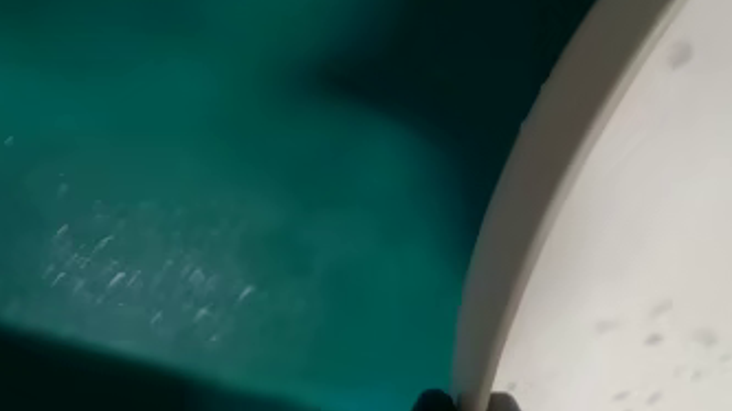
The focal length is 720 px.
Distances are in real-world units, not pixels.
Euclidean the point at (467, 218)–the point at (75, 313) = 3 inches
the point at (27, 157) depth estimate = 5 inches
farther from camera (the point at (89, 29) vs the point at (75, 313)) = the point at (75, 313)
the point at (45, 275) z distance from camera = 5 inches
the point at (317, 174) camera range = 5 inches
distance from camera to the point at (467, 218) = 6 inches
